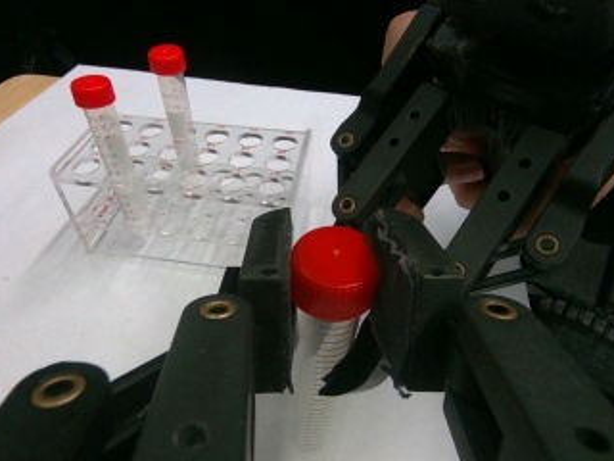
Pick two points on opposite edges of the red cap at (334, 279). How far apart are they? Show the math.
True size ≈ 2.1 cm
Opposite edges: (334, 227), (334, 321)
Apparent size = 321 - 227 = 94 px
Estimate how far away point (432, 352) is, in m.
0.08
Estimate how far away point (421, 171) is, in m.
0.14
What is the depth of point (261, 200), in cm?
24.7
